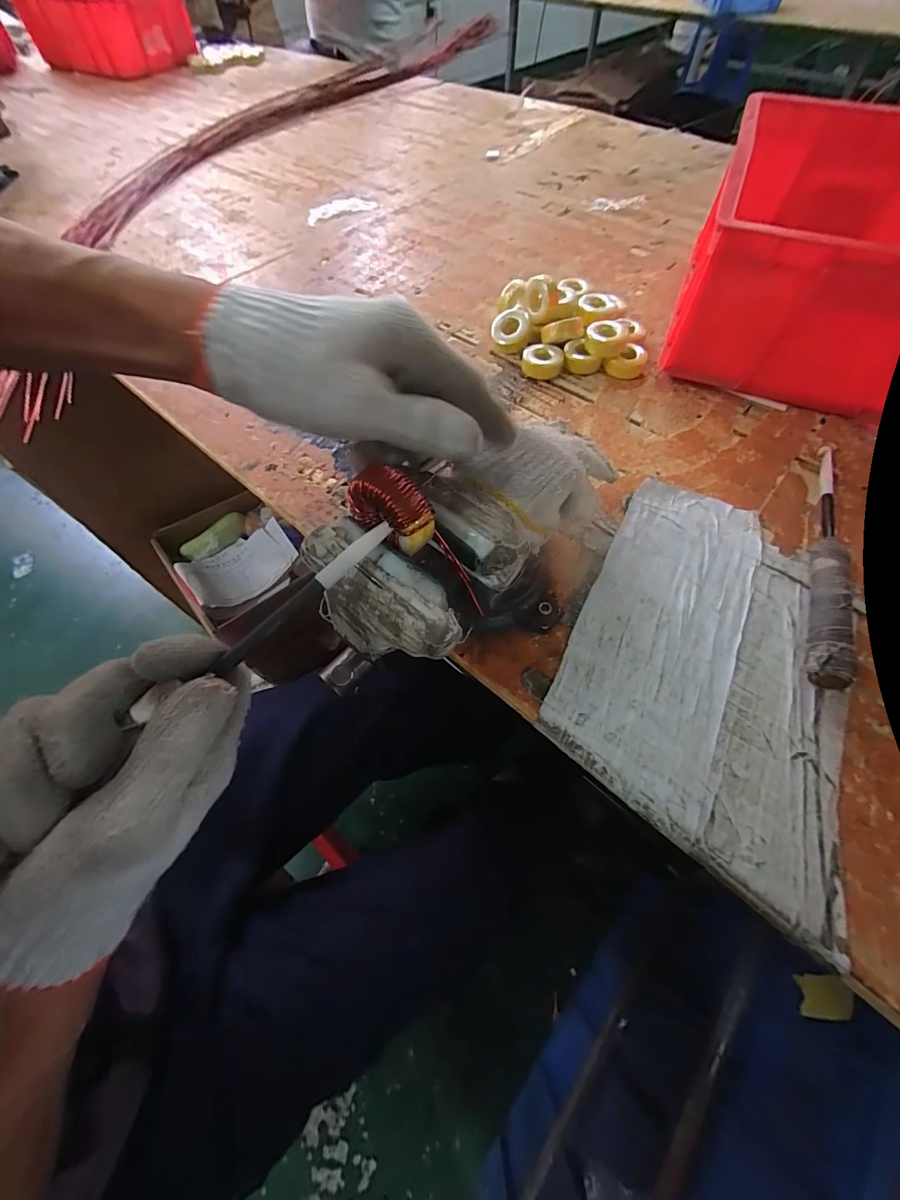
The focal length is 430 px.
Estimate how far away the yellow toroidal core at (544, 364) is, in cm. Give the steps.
Edges: (520, 362), (564, 362)
Actual size: about 5.3 cm
Size in the image = 564 - 520 = 44 px
Distance from the camera = focal length * actual size / size in the image = 430 * 5.3 / 44 = 51.8 cm
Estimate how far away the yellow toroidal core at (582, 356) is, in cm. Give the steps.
Edges: (564, 359), (601, 359)
Actual size: about 4.6 cm
Size in the image = 601 - 564 = 37 px
Distance from the camera = focal length * actual size / size in the image = 430 * 4.6 / 37 = 53.5 cm
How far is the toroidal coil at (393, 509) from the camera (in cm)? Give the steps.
Edges: (358, 474), (427, 544)
Actual size: about 5.3 cm
Size in the image = sqrt((427 - 358)^2 + (544 - 474)^2) = 98 px
Distance from the camera = focal length * actual size / size in the image = 430 * 5.3 / 98 = 23.3 cm
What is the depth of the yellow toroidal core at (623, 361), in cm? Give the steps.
Edges: (604, 361), (647, 361)
Actual size: about 5.2 cm
Size in the image = 647 - 604 = 43 px
Distance from the camera = focal length * actual size / size in the image = 430 * 5.2 / 43 = 52.0 cm
